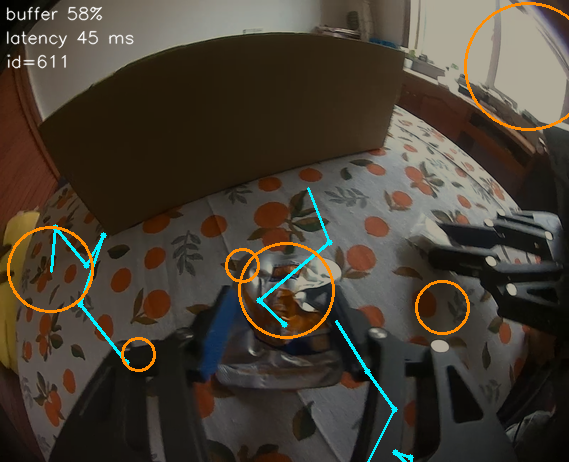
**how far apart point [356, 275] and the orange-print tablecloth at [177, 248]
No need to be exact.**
approx. 0.12 m

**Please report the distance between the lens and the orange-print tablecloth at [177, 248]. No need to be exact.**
approx. 0.15 m

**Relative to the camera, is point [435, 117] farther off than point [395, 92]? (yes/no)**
yes

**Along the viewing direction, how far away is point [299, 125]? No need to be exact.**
approx. 0.16 m

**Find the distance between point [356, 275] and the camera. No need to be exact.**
approx. 0.13 m

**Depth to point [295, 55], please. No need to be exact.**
approx. 0.11 m

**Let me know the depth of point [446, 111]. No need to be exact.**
approx. 0.84 m

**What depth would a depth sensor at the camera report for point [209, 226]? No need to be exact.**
approx. 0.16 m

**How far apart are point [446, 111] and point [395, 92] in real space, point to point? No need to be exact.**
approx. 1.22 m

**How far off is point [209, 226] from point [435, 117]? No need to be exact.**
approx. 1.43 m

